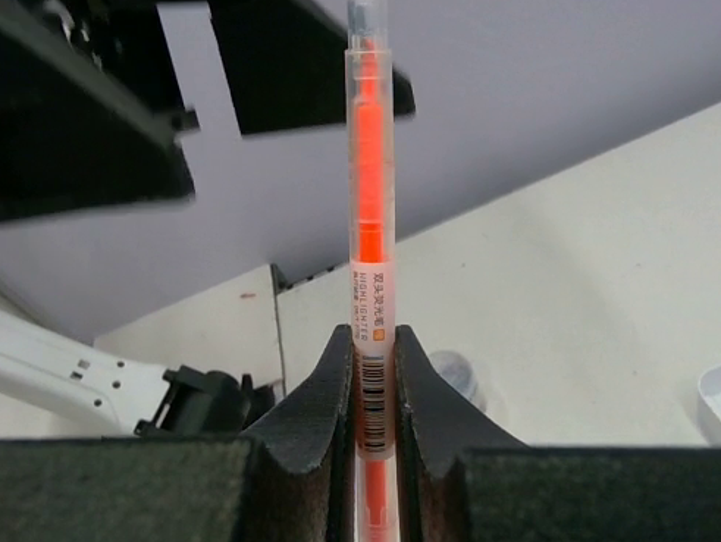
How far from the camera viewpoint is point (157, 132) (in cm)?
10.9

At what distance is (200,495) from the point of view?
3.3 centimetres

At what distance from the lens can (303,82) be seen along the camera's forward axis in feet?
0.651

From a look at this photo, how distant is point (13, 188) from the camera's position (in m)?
0.129

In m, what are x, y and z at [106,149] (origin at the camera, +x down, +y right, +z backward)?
(-0.024, -0.050, -0.114)

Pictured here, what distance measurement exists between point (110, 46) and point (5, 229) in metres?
0.596

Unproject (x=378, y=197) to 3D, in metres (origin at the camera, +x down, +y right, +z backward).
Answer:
(-0.015, 0.004, -0.118)

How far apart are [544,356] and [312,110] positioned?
0.410m

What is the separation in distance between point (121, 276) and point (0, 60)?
67.8 cm

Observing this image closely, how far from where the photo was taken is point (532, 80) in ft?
2.152

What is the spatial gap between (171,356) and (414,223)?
1.151ft

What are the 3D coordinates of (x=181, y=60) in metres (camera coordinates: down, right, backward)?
(-0.211, -0.180, -0.581)

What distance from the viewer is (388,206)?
0.394ft

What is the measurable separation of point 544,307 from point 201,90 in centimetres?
41.7

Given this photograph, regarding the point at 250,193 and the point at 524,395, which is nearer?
the point at 524,395

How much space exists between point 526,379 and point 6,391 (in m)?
0.424

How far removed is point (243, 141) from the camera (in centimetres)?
65.0

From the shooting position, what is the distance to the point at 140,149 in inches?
4.35

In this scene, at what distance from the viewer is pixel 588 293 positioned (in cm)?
56.4

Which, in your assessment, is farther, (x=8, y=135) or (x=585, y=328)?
(x=585, y=328)

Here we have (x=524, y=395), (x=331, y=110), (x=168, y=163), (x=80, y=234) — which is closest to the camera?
(x=168, y=163)

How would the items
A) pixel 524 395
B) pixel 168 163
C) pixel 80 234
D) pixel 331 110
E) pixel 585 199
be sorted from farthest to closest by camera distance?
pixel 80 234 > pixel 585 199 > pixel 524 395 > pixel 331 110 > pixel 168 163

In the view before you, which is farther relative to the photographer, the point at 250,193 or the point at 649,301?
the point at 250,193
